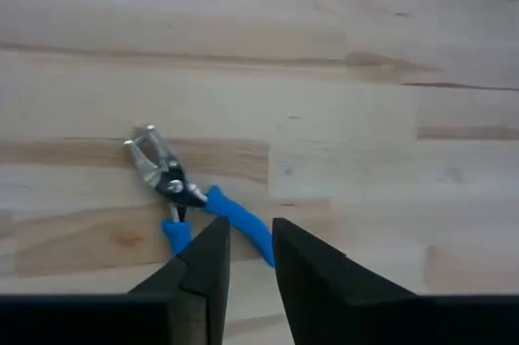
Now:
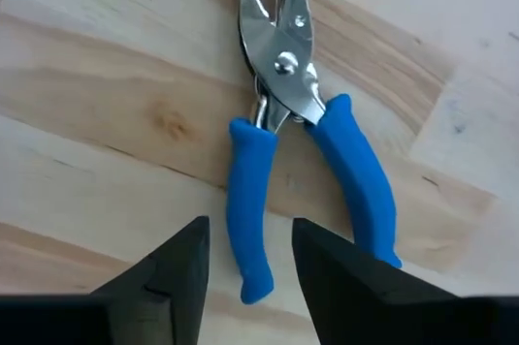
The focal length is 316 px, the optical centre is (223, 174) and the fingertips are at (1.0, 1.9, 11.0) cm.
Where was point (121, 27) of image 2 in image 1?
[81, 202]
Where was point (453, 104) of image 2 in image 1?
[278, 161]
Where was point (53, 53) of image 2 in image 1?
[49, 231]
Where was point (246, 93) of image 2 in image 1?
[162, 204]
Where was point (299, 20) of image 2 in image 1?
[172, 163]
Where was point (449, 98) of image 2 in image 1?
[274, 159]
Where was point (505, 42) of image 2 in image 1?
[289, 122]
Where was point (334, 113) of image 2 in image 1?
[211, 198]
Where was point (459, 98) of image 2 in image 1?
[279, 157]
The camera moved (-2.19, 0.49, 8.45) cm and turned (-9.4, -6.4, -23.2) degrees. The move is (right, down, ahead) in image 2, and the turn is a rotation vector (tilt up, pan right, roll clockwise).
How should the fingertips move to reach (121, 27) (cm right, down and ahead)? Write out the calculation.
In image 1: (81, 202)
Lens distortion: small
Without the rotation = (81, 202) rotated by (9.4, 6.4, 23.2) degrees = (130, 102)
Shift in y = 102 − 27 = 75 px
Pixels from centre = 102 − 174 = -72 px
Depth = (focal length × move down − pixels from centre × move ahead) / shift = (316 × 0.49 − (-72) × 8.45) / 75 = (154.84 − (-608.4)) / 75 = 763.24 / 75 = 10.2 cm
Right of the camera = (x − centre x) × depth / focal length = (121 − 223) × 10.2 / 316 = -3.3 cm
Down from the camera = (y − centre y) × depth / focal length = (27 − 174) × 10.2 / 316 = -4.7 cm
From the fingertips = (right, down, depth) − fingertips = (-3.3, -4.7, 10.2) − (1.0, 1.9, 11.0) = (-4.3, -6.6, -0.8) cm
Would closing now pinch that exact spot? no
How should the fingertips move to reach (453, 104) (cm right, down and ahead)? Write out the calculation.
In image 1: (278, 161)
Lens distortion: small
Without the rotation = (278, 161) rotated by (9.4, 6.4, 23.2) degrees = (327, 140)
Shift in x = 327 − 453 = -126 px
Pixels from centre = 327 − 223 = 104 px
Depth = (focal length × move right − pixels from centre × move ahead) / shift = (316 × (-2.19) − 104 × 8.45) / (-126) = (-692.04 − 878.8) / (-126) = -1570.84 / (-126) = 12.5 cm
Right of the camera ≈ 9.3 cm
Down from the camera ≈ -2.8 cm
From the fingertips = (right, down, depth) − fingertips = (9.3, -2.8, 12.5) − (1.0, 1.9, 11.0) = (8.3, -4.7, 1.5) cm
Would closing now pinch that exact spot? no
